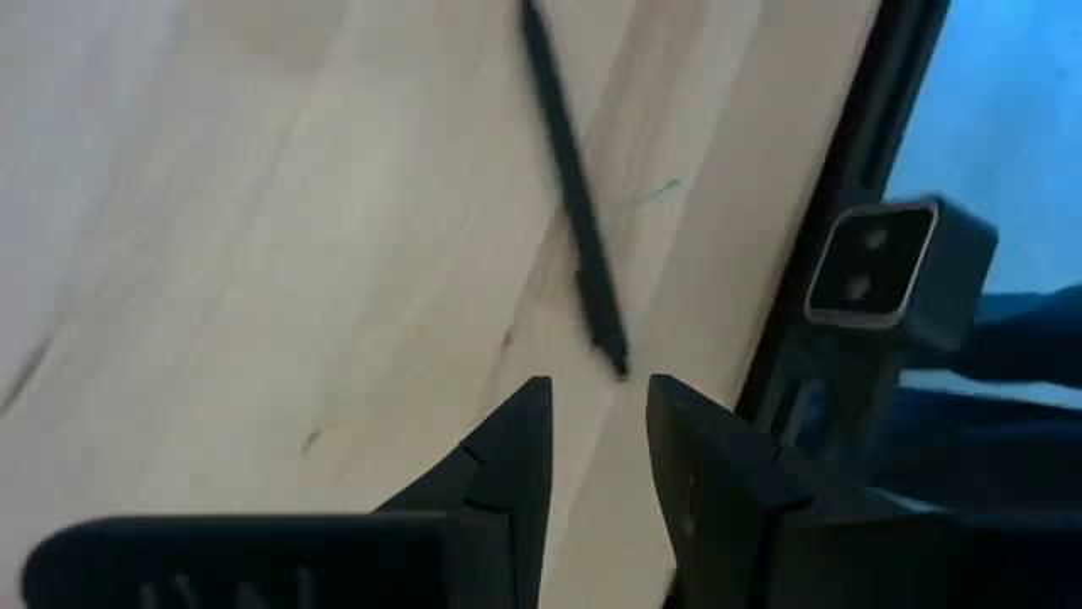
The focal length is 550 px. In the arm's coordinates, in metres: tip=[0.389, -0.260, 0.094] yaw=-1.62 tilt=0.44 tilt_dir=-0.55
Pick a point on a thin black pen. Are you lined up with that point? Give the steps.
Thin black pen: at (570, 186)
Spot straight below the gripper: (517, 371)
Error right in the image ~ 0.019 m
Error up in the image ~ 0.067 m
Image right, in the arm's axes = (cos(yaw), sin(yaw)) = (cos(-1.62), sin(-1.62)) = (-0.049, -0.999)
Image up, in the arm's axes = (-sin(yaw), cos(yaw)) = (0.999, -0.049)
Move = error right * image right + error up * image up = 0.019 * (-0.049, -0.999) + 0.067 * (0.999, -0.049) = (0.066, -0.022) m
Target = tip + move = (0.389, -0.260) + (0.066, -0.022) = (0.455, -0.282) m
Length of the move = sqrt(0.066**2 + (-0.022)**2) = 0.070 m
Lined up (within 0.02 m)? 0.070 >= 0.02, so no
